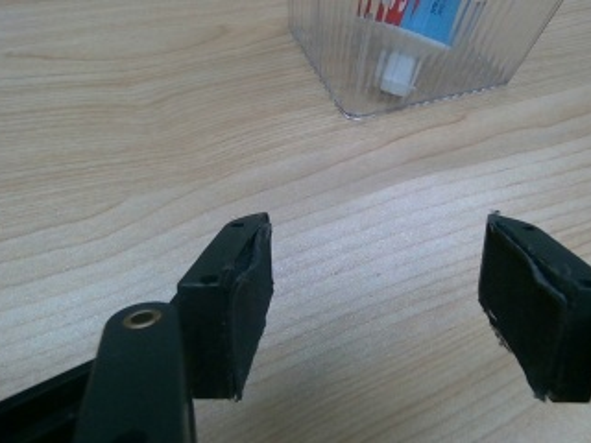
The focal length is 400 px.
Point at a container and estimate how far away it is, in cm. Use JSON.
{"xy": [401, 52], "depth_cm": 15.8}
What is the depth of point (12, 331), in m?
0.121
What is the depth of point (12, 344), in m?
0.119
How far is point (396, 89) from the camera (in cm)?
17.8
